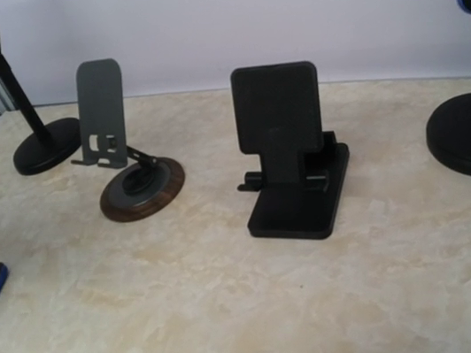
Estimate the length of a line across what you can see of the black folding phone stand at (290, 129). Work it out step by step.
Physical size: about 13.4 cm
Edges: (286, 64), (298, 238)
Apparent size = sqrt((298 - 286)^2 + (238 - 64)^2) = 174 px
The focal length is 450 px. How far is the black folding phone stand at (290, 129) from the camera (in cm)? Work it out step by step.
Depth = focal length * physical size / apparent size = 450 * 13.4 / 174 = 34.7 cm
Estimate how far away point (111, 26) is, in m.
0.603
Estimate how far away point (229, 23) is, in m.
0.547
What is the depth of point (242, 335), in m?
0.301
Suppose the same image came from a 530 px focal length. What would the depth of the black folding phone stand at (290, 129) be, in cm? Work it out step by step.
Depth = focal length * physical size / apparent size = 530 * 13.4 / 174 = 40.8 cm
